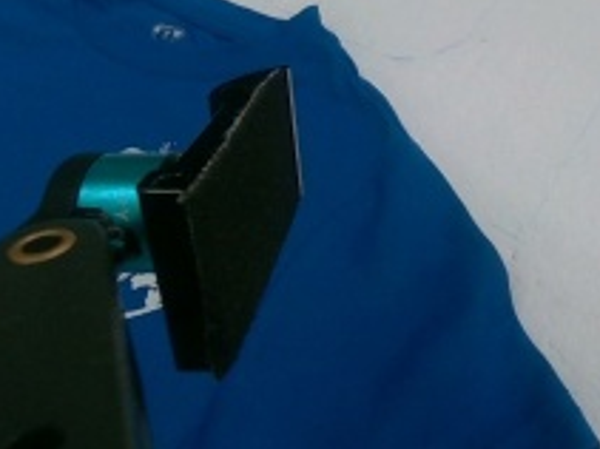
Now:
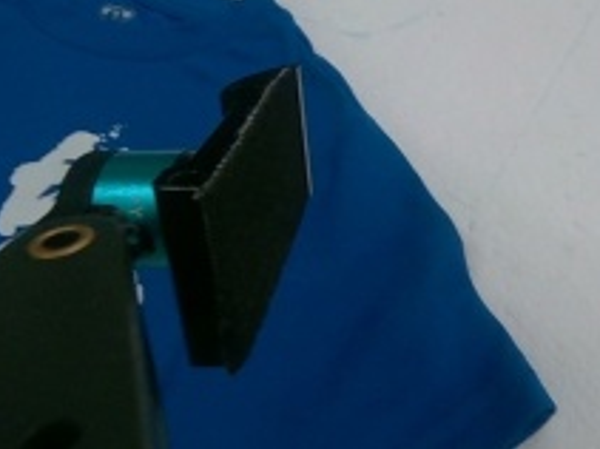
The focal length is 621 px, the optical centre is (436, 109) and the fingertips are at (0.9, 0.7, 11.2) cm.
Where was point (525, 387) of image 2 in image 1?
[569, 424]
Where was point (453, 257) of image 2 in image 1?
[496, 287]
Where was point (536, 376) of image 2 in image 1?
[580, 413]
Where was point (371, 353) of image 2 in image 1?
[413, 383]
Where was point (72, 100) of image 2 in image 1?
[120, 116]
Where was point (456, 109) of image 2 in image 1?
[499, 136]
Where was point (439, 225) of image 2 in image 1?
[483, 254]
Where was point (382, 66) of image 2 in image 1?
[426, 91]
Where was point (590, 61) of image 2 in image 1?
out of view
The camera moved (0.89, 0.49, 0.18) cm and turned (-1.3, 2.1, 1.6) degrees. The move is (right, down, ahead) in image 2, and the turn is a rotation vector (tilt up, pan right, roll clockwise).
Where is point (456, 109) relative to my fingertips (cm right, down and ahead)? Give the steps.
In image 1: (499, 136)
Lens distortion: small
Corrected for the turn = (499, 136) rotated by (1.3, -2.1, -1.6) degrees = (477, 120)
Disparity in x = 477 - 456 = 21 px
Pixels from centre = 477 - 436 = 41 px
Depth = (focal length * move right - pixels from centre * move ahead) / disparity = (621 * 0.89 - 41 * 0.18) / 21 = (552.69 - 7.38) / 21 = 545.31 / 21 = 26.0 cm
Right of the camera = (x - centre x) * depth / focal length = (456 - 436) * 26.0 / 621 = 0.8 cm
Down from the camera = (y - centre y) * depth / focal length = (109 - 109) * 26.0 / 621 = 0.0 cm
From the fingertips = (right, down, depth) - fingertips = (0.8, 0.0, 26.0) - (0.9, 0.7, 11.2) = (-0.1, -0.7, 14.8) cm
If I closed now, would that point be between the fingertips? no
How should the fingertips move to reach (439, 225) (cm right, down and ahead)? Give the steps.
In image 1: (483, 254)
Lens distortion: small
Corrected for the turn = (483, 254) rotated by (1.3, -2.1, -1.6) degrees = (464, 238)
Disparity in x = 464 - 439 = 25 px
Pixels from centre = 464 - 436 = 28 px
Depth = (focal length * move right - pixels from centre * move ahead) / disparity = (621 * 0.89 - 28 * 0.18) / 25 = (552.69 - 5.04) / 25 = 547.65 / 25 = 21.9 cm
Right of the camera = (x - centre x) * depth / focal length = (439 - 436) * 21.9 / 621 = 0.1 cm
Down from the camera = (y - centre y) * depth / focal length = (225 - 109) * 21.9 / 621 = 4.1 cm
From the fingertips = (right, down, depth) - fingertips = (0.1, 4.1, 21.9) - (0.9, 0.7, 11.2) = (-0.8, 3.4, 10.7) cm
If I closed now, would that point be between the fingertips? no
